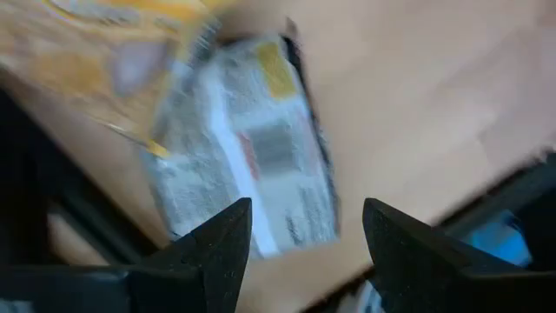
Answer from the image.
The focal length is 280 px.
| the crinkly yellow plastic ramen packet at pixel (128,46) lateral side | Left. |
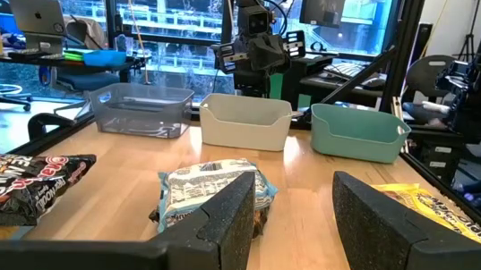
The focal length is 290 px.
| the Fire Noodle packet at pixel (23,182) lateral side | Left. |
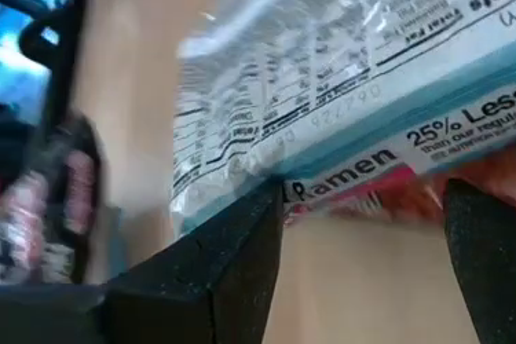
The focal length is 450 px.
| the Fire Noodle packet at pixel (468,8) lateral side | Right. |
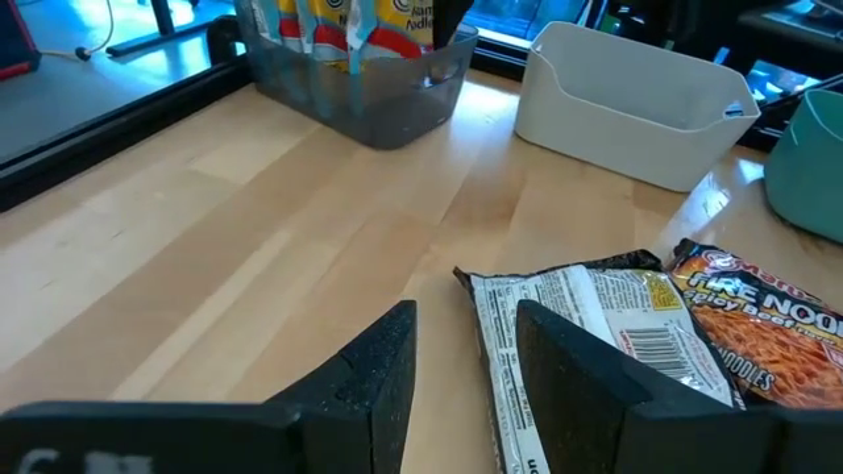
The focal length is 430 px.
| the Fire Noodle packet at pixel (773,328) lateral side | Right. |
